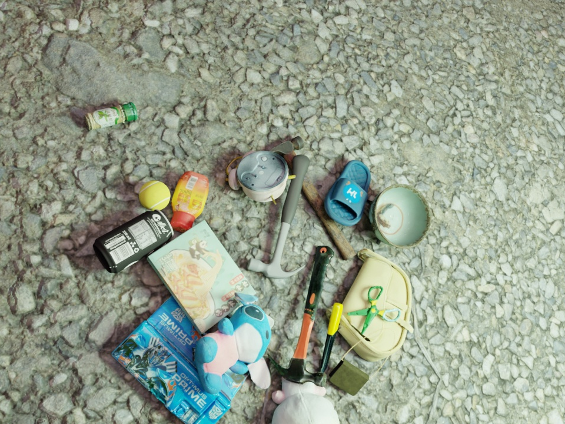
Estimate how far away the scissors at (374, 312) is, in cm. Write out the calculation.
Edges: (348, 315), (382, 287)
True size parallel to the image plane ~ 10.0 cm
Size in the image = sqrt((382 - 348)**2 + (315 - 287)**2) = 44 px
Focal length ~ 540 px
Depth = focal length * true size / size in the image = 540 * 10.0 / 44 = 122.7 cm
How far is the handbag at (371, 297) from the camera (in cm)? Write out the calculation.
Edges: (368, 249), (368, 361)
True size parallel to the image plane ~ 26.4 cm
Size in the image = 361 - 249 = 112 px
Depth = focal length * true size / size in the image = 540 * 26.4 / 112 = 127.3 cm
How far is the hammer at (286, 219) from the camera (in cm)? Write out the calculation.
Edges: (305, 155), (258, 272)
True size parallel to the image plane ~ 29.5 cm
Size in the image = sqrt((305 - 258)**2 + (272 - 155)**2) = 126 px
Depth = focal length * true size / size in the image = 540 * 29.5 / 126 = 126.4 cm
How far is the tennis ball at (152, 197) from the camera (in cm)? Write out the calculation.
Edges: (138, 195), (170, 195)
True size parallel to the image plane ~ 6.9 cm
Size in the image = 170 - 138 = 32 px
Depth = focal length * true size / size in the image = 540 * 6.9 / 32 = 116.4 cm
